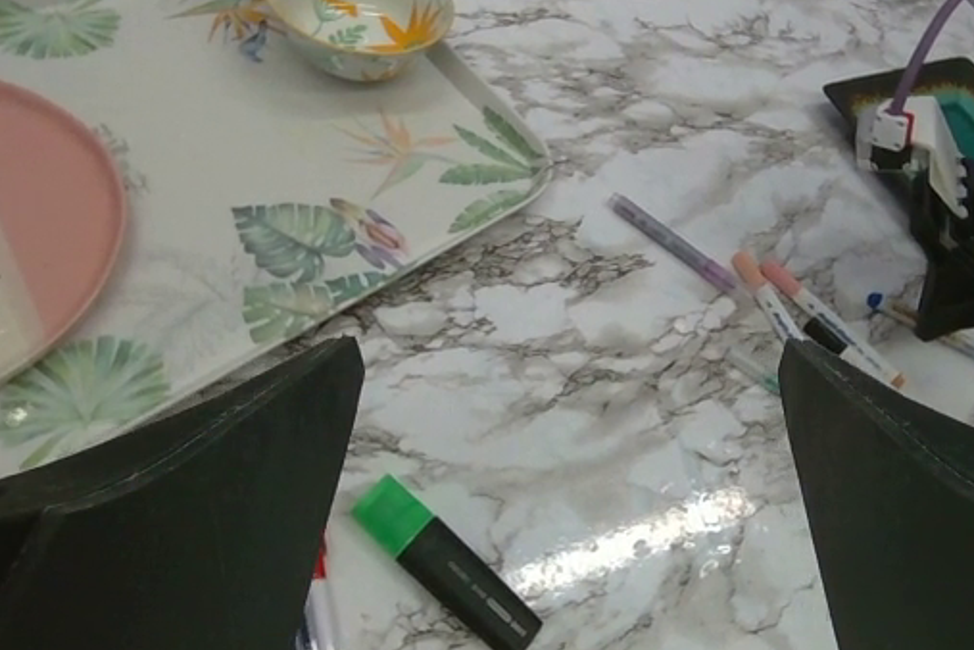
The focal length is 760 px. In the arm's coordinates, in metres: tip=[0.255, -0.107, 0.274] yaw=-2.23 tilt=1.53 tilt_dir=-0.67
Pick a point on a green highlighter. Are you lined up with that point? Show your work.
Green highlighter: at (452, 570)
Spot straight below the gripper: (433, 627)
Error right in the picture ≈ 0.004 m
Error up in the picture ≈ 0.022 m
Picture right, in the arm's axes = (cos(yaw), sin(yaw)) = (cos(-2.23), sin(-2.23)) = (-0.612, -0.790)
Picture up, in the arm's axes = (-sin(yaw), cos(yaw)) = (0.790, -0.612)
Move = error right × picture right + error up × picture up = 0.004 × (-0.612, -0.790) + 0.022 × (0.790, -0.612) = (0.015, -0.017) m
Goal = tip + move = (0.255, -0.107) + (0.015, -0.017) = (0.270, -0.124) m
Length of the move = √(0.015² + (-0.017)²) = 0.023 m
Lined up (within 0.02 m)? 0.023 ≥ 0.02, so no
